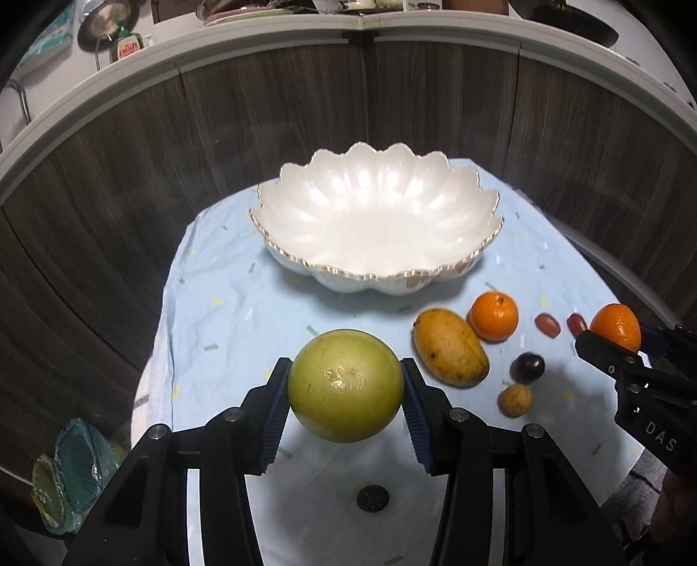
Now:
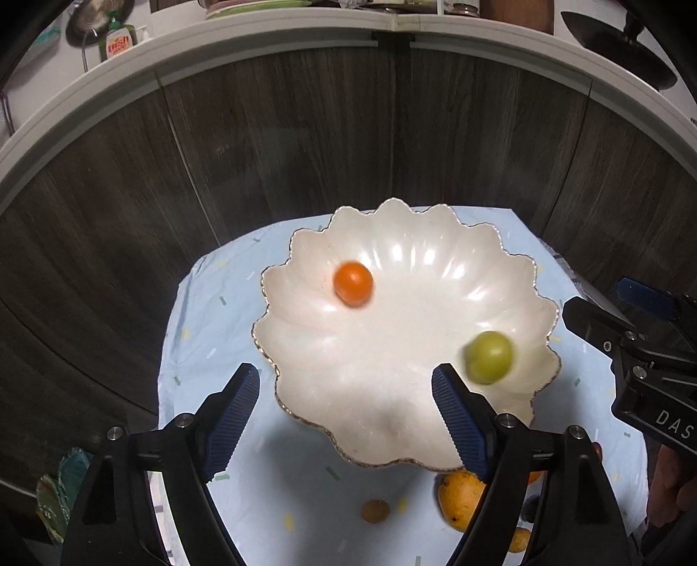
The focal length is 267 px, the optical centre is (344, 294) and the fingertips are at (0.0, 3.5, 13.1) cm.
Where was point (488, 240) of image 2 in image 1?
[438, 163]
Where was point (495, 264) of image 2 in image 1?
[446, 179]
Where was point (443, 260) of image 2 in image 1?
[404, 182]
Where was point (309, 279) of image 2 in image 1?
[295, 198]
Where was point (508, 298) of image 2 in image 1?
[459, 200]
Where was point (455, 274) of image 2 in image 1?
[415, 191]
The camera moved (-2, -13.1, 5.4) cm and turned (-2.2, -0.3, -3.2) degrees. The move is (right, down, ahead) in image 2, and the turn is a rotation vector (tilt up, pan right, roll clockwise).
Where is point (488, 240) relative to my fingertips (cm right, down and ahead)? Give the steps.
Same point in image 1: (438, 163)
Lens distortion: too large to triangulate
Depth: about 27.1 cm
Right of the camera: about 16.5 cm
Down from the camera: about -6.3 cm
From the fingertips = (right, down, depth) - fingertips = (16.5, -6.3, 27.1) - (0.0, 3.5, 13.1) = (16.5, -9.8, 14.0) cm
Is that point where the fingertips would close? no
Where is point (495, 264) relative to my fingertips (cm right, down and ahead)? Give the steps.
Same point in image 1: (446, 179)
Lens distortion: too large to triangulate
Depth: about 26.8 cm
Right of the camera: about 17.1 cm
Down from the camera: about -3.4 cm
From the fingertips = (right, down, depth) - fingertips = (17.1, -3.4, 26.8) - (0.0, 3.5, 13.1) = (17.1, -6.9, 13.7) cm
Is that point where the fingertips would close? no
